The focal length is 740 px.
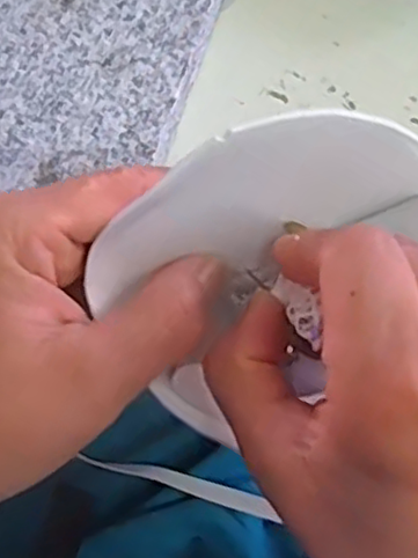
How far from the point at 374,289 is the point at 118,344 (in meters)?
0.07

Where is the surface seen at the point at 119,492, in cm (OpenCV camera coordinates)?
(-5.6, 13.4, 46.9)

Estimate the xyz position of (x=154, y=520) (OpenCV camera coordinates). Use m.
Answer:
(-0.034, 0.148, 0.460)

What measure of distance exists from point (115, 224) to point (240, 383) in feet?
0.18

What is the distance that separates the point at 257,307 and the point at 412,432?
6.7 centimetres

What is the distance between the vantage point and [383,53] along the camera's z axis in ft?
1.19

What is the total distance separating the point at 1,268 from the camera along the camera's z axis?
0.19 metres

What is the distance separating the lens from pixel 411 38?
36.4cm

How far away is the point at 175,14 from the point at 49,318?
197 millimetres

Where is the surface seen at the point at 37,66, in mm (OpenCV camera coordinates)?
(-79, -98, 337)

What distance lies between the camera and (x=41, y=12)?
1.130 feet

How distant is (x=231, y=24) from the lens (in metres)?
0.37

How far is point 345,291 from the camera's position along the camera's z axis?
0.17 metres

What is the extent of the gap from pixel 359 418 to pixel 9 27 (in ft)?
0.87

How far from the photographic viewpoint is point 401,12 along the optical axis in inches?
14.46

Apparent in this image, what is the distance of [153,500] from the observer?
475 millimetres

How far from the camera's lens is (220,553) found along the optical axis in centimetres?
45.5

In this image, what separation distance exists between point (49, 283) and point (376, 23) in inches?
9.72
